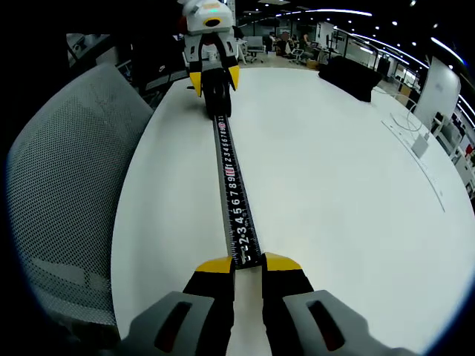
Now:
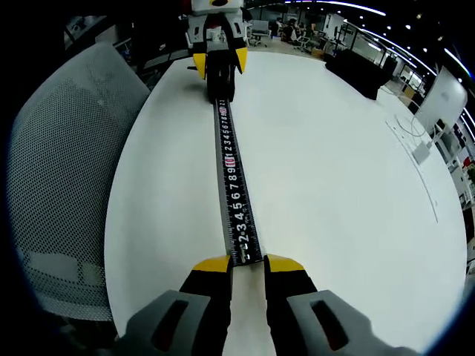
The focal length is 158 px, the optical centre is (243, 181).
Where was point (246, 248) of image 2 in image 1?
[246, 249]
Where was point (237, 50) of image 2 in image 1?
[229, 69]
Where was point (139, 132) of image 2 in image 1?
[144, 150]
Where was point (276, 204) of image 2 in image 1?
[275, 209]
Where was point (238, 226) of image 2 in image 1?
[238, 229]
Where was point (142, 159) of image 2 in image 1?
[148, 174]
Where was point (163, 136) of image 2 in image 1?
[167, 153]
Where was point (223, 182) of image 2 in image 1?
[224, 189]
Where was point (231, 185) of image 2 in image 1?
[231, 192]
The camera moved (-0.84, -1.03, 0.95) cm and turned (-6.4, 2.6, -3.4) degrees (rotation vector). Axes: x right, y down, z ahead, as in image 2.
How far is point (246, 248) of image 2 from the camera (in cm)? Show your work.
Match in image 1: (246, 249)
Lens distortion: too large to triangulate
Depth: about 12.1 cm
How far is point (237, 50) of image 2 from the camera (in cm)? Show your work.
Match in image 1: (229, 69)
Lens distortion: too large to triangulate
Depth: about 19.6 cm
